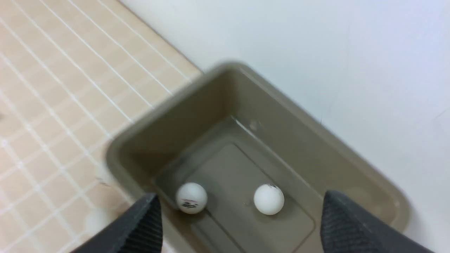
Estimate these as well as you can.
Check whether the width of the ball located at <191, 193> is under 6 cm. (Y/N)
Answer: Y
